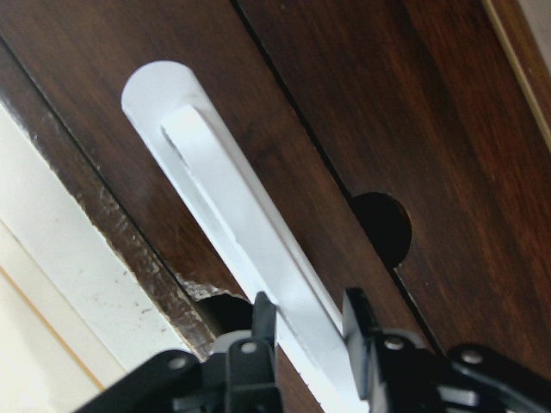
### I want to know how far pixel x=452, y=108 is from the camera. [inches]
Its depth is about 7.1 in.

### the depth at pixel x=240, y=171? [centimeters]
14.4 cm from the camera.

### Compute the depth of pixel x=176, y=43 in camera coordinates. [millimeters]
Roughly 155 mm from the viewpoint.

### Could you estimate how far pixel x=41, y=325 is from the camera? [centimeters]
The depth is 16.3 cm.

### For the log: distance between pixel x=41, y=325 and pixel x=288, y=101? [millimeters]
It's about 136 mm.

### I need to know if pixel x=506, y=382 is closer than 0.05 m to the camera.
nope

